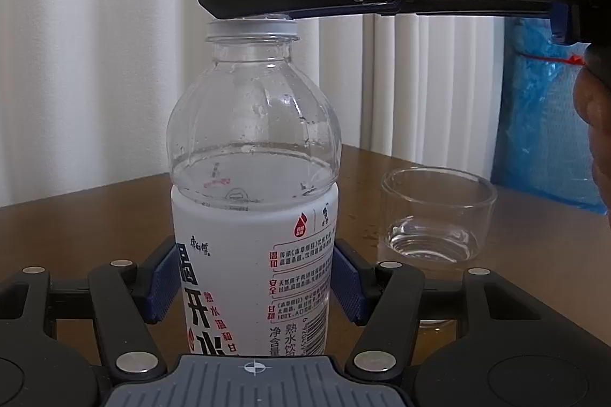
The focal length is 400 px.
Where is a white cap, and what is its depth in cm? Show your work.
Pixel: (254, 27)
Edges: (208, 28), (296, 27)
Size in pixels = √((296 - 208)² + (28 - 27)²) = 88 px
True size ≈ 2.4 cm
Distance from the camera = focal length · true size / size in pixels = 400 · 2.4 / 88 = 10.9 cm
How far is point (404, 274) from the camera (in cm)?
9.3
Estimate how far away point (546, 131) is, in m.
1.001
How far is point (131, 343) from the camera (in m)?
0.066
